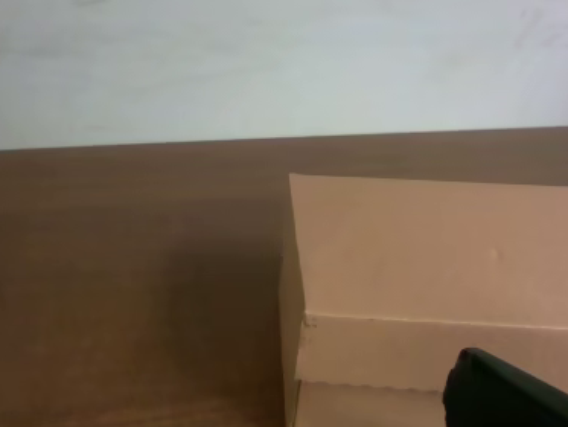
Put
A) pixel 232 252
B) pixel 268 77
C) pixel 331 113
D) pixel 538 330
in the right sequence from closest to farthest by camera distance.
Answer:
pixel 538 330
pixel 232 252
pixel 268 77
pixel 331 113

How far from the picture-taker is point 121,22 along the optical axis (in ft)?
1.748

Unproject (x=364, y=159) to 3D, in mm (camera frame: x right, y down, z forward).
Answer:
(94, -65, 608)

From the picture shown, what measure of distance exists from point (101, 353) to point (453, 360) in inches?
8.41

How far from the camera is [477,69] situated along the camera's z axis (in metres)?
0.673

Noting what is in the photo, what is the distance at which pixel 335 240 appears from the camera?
274 mm

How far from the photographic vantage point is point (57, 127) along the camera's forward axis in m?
0.573

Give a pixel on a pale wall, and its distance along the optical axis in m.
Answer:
[183,14], 0.545 m

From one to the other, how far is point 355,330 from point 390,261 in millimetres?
50

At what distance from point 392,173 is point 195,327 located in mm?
326

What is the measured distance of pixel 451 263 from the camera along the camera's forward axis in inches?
10.44

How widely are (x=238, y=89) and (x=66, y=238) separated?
0.291 m

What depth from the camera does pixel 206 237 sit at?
0.443 meters

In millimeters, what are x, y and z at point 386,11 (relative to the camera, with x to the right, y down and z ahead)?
(120, -242, 603)

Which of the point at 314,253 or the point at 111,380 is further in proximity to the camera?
the point at 111,380

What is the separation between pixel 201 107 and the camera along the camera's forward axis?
607mm

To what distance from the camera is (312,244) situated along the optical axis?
268 millimetres

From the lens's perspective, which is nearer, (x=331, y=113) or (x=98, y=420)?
(x=98, y=420)
